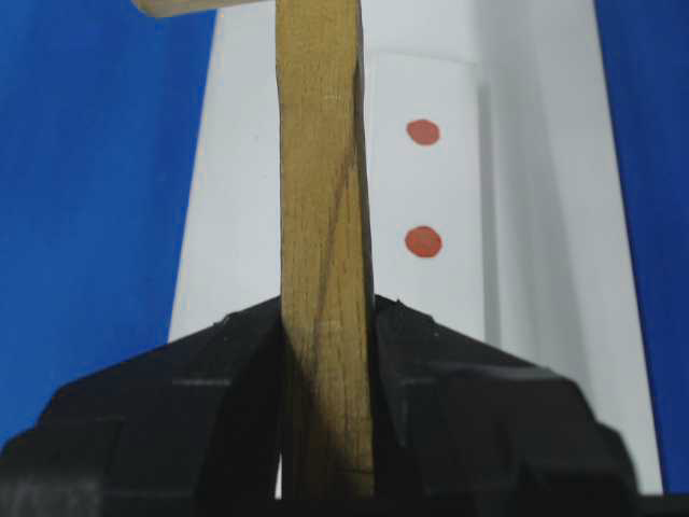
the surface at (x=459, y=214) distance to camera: 13 inches
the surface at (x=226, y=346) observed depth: 4 inches
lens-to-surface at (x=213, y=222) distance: 13 inches
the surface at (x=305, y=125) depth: 5 inches
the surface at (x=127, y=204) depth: 13 inches
